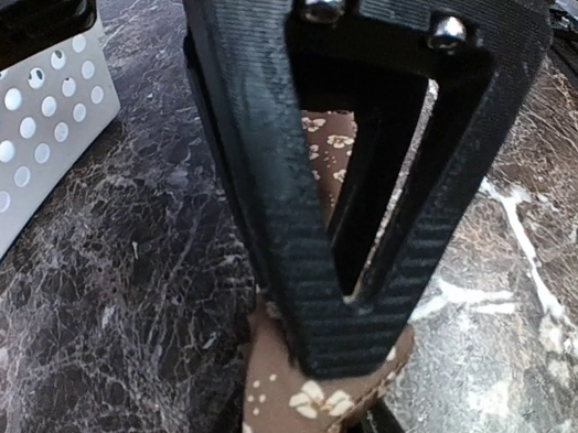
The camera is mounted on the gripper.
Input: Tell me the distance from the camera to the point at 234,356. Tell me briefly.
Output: I'd estimate 11.3cm.
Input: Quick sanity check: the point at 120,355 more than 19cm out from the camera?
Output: Nope.
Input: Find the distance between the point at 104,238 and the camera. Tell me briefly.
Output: Roughly 14.4cm from the viewpoint.
